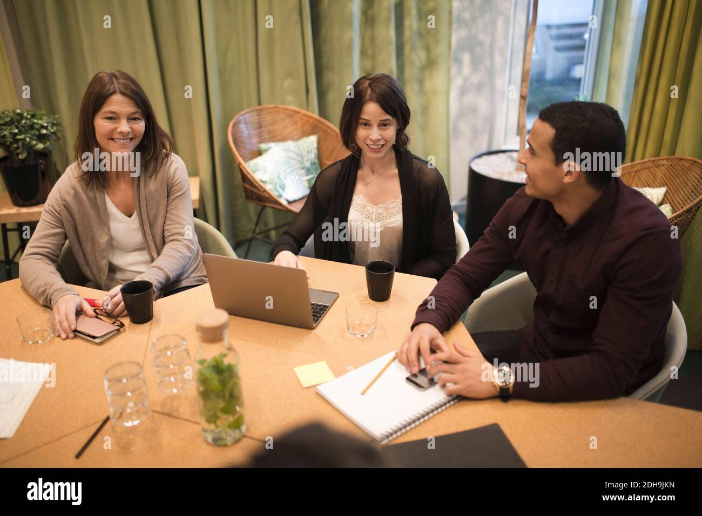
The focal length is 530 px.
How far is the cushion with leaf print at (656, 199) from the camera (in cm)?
261.5
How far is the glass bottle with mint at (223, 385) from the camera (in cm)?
101.4
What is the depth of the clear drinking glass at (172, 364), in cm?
124.5
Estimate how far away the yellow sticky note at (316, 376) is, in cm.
125.6
